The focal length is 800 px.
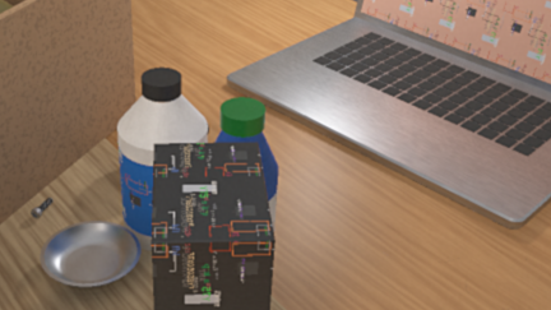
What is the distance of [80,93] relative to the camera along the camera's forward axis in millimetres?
706

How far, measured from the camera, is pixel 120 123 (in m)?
0.601

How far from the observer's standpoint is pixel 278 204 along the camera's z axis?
27.50 inches

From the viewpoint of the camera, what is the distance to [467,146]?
30.43 inches

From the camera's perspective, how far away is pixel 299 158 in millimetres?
760

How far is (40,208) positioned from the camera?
658 millimetres

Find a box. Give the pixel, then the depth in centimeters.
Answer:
[211, 282], 43.2 centimeters

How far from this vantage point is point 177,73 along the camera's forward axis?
0.589 metres

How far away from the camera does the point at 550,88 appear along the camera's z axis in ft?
2.857

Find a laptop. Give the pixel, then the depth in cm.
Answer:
(496, 27), 89.6 cm

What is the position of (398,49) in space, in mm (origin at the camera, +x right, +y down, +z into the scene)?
(142, -123, 938)
